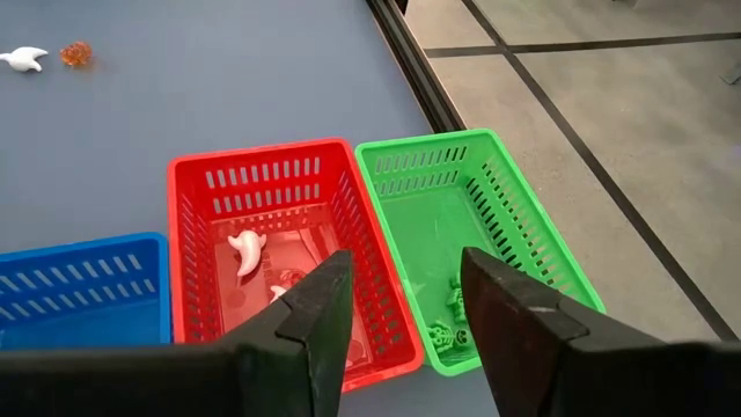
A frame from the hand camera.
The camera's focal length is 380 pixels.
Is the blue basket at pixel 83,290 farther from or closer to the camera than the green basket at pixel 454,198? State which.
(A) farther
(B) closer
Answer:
B
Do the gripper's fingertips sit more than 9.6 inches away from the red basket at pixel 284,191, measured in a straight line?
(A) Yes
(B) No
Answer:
B
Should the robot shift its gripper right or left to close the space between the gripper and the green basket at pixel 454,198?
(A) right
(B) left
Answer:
A
